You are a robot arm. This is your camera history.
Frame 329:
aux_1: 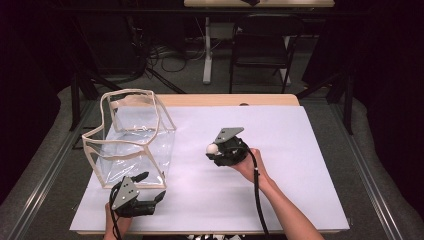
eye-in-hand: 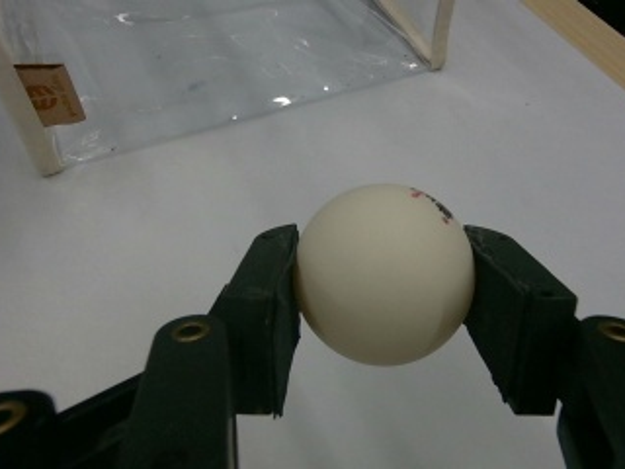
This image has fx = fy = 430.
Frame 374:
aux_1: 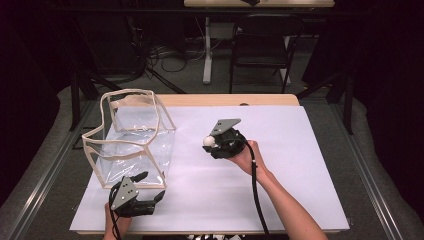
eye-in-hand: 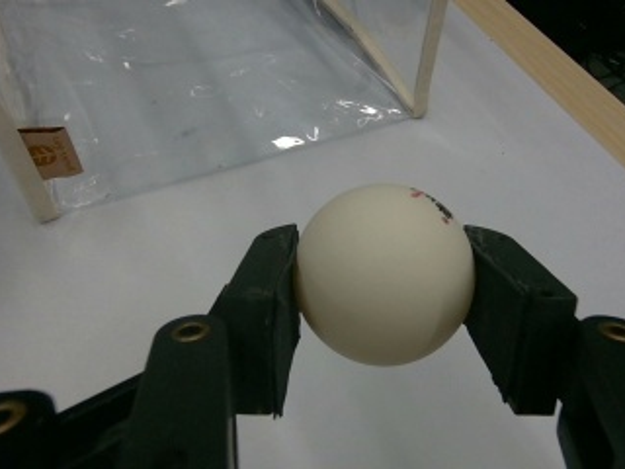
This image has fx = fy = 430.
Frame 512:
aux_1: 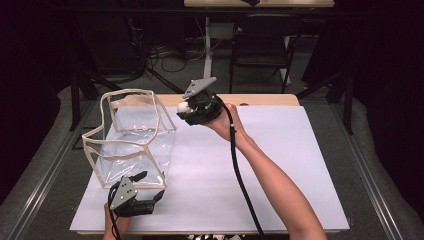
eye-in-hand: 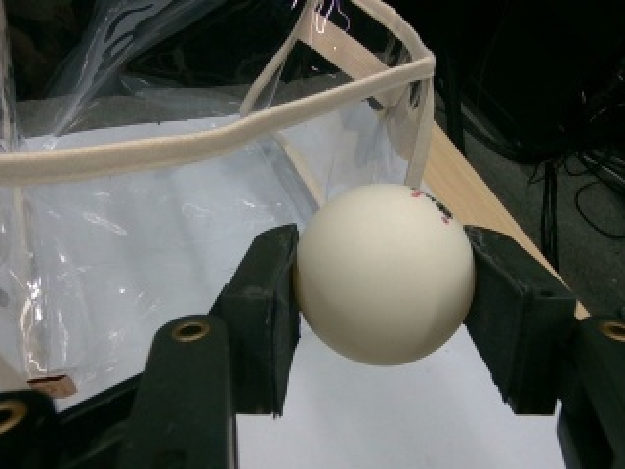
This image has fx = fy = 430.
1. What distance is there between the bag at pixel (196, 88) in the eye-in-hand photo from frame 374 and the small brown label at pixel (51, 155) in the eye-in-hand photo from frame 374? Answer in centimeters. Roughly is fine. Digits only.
12
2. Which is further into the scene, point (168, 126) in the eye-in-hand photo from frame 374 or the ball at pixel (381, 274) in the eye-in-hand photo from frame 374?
point (168, 126) in the eye-in-hand photo from frame 374
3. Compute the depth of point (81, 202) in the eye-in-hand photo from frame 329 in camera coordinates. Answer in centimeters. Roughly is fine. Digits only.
21
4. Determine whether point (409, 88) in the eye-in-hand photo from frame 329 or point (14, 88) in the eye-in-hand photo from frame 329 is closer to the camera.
point (14, 88) in the eye-in-hand photo from frame 329
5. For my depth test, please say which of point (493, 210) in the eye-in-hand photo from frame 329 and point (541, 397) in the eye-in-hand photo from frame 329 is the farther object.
point (493, 210) in the eye-in-hand photo from frame 329
